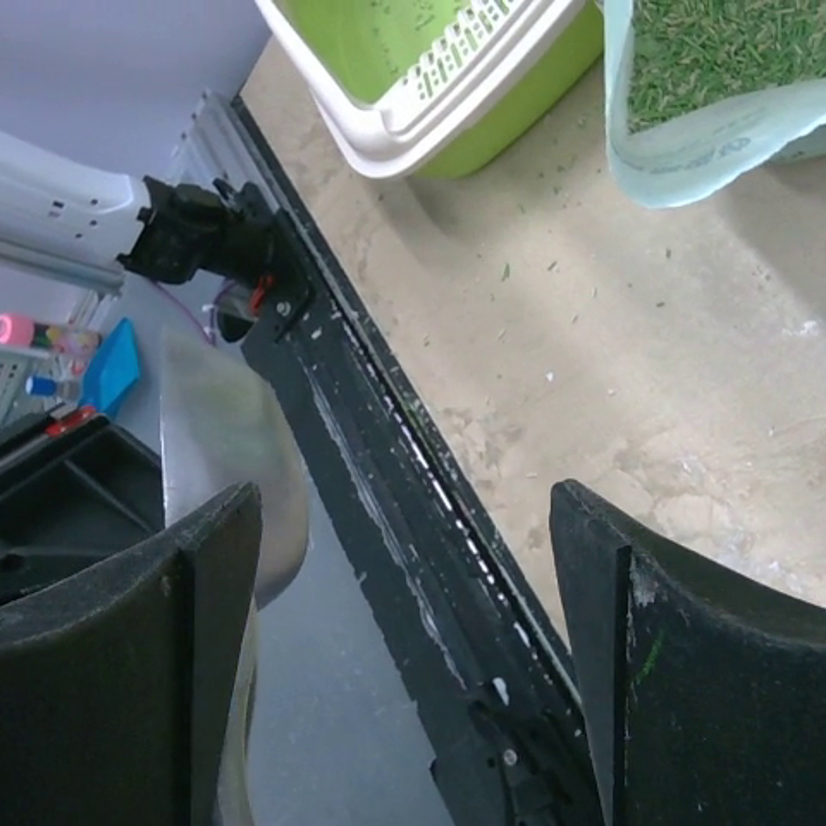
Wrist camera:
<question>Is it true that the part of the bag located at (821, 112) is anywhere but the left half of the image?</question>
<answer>Yes.</answer>
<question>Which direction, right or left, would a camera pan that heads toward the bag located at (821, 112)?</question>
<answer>Right.</answer>
